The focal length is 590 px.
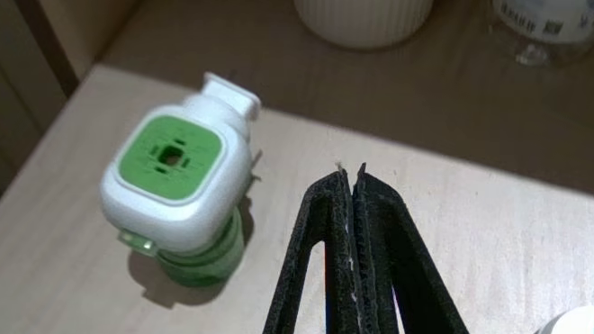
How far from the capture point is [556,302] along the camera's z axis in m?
0.282

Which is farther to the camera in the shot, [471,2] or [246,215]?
[471,2]

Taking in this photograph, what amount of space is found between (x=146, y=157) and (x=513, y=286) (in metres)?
0.187

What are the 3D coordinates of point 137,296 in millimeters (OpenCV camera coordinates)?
(-80, 65, 290)

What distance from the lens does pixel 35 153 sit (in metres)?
0.342

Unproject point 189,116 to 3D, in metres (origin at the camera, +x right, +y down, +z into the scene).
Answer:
(-0.044, -0.021, 0.247)

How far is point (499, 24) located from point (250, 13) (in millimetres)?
160

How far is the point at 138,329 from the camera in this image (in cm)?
28.1

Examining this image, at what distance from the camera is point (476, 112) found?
1.153ft

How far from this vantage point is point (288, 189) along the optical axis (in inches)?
12.74

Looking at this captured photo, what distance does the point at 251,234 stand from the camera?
0.308m

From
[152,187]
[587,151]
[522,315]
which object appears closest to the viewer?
[152,187]

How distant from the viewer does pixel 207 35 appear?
393mm

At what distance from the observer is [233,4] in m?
0.409

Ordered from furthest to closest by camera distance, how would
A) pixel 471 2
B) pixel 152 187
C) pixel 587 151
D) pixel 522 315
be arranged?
pixel 471 2 > pixel 587 151 > pixel 522 315 > pixel 152 187

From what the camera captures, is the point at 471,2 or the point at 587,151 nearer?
the point at 587,151

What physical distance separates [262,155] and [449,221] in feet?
0.360

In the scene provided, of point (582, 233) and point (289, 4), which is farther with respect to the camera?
point (289, 4)

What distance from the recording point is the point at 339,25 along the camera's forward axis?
365 mm

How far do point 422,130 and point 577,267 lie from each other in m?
0.112

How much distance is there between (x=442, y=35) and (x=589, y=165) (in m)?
0.124

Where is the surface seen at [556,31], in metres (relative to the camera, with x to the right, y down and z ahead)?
(0.149, -0.077, 0.341)

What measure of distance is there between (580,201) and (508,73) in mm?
95
